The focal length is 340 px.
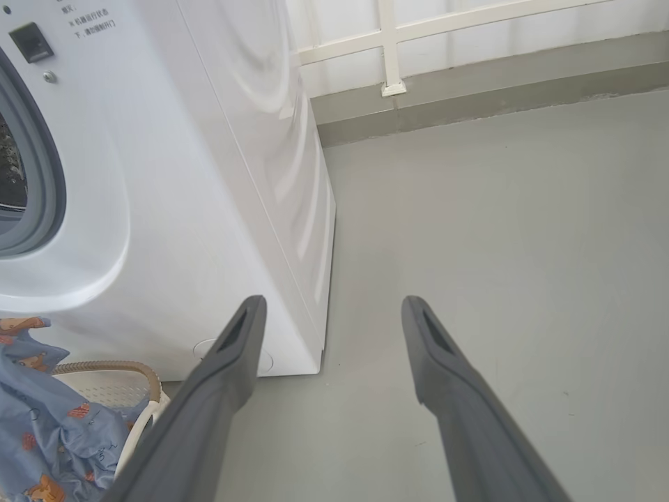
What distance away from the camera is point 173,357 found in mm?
461

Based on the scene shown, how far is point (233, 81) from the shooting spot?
0.945 ft

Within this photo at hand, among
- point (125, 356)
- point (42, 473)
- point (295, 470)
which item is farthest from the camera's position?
point (125, 356)

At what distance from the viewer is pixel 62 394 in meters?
0.323

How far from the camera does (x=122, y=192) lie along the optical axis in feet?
0.950

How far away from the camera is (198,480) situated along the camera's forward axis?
54mm

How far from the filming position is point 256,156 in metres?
0.324

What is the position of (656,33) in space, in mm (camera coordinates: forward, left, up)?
(881, -869, 587)

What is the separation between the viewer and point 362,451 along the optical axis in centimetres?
41.3

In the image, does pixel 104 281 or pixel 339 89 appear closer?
pixel 104 281

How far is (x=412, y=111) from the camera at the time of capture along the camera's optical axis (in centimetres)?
89.1

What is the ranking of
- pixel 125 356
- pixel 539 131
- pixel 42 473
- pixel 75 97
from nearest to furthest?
pixel 75 97 < pixel 42 473 < pixel 125 356 < pixel 539 131

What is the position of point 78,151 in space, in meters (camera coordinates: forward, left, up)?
(0.269, 0.211, 0.082)

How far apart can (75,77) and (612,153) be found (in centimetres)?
88.1

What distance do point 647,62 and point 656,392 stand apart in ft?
2.694

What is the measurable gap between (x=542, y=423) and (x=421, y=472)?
0.495 feet

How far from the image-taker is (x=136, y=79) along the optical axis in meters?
0.213

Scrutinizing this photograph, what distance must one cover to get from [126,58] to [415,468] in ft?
1.544

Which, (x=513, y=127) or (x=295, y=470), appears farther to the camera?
(x=513, y=127)

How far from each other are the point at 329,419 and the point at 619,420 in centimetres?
33.6

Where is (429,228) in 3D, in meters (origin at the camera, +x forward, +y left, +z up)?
(0.655, -0.182, 0.044)

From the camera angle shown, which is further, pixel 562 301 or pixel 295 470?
pixel 562 301

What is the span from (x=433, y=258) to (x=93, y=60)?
1.748 feet
